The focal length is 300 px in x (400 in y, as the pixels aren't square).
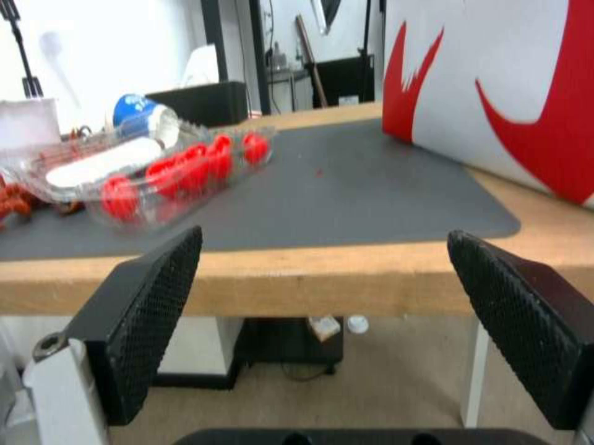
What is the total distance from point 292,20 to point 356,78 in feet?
2.093

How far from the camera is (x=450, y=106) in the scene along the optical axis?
262 millimetres

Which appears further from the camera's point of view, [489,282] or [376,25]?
[376,25]

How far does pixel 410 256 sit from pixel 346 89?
8.391 ft

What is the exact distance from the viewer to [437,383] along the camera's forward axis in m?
1.031

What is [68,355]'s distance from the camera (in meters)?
0.065

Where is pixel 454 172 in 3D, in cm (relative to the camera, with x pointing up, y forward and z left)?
(3.3, 25.0, -13.1)

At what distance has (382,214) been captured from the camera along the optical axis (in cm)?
20.3

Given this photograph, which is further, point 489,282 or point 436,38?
point 436,38

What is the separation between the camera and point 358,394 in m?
1.037

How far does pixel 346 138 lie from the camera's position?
416 millimetres

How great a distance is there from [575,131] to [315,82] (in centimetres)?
244.5

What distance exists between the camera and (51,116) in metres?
0.496

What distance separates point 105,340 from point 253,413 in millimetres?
1079

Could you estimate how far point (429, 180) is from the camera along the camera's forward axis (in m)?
0.243

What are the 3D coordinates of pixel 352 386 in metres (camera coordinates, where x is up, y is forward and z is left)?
(-0.434, 1.066, -0.194)

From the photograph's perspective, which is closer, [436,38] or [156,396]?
[436,38]

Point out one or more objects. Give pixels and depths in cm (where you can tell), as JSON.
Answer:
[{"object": "tray", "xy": [155, 167]}, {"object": "bag", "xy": [495, 87], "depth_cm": 21.2}]
